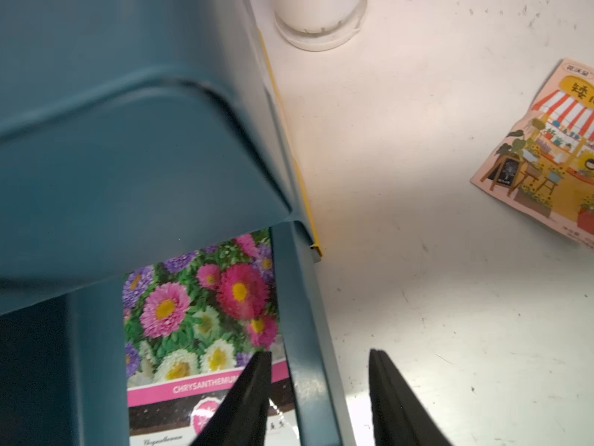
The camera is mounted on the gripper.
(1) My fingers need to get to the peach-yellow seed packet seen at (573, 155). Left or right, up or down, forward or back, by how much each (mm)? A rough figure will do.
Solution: right 253 mm, up 32 mm, forward 187 mm
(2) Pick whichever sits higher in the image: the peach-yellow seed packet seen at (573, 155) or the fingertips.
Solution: the peach-yellow seed packet seen at (573, 155)
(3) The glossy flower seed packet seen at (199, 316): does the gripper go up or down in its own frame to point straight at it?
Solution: down
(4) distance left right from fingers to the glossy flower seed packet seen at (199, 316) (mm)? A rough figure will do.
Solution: left 79 mm
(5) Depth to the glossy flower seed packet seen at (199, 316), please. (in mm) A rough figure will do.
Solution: approximately 167 mm
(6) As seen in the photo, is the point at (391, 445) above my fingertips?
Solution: no
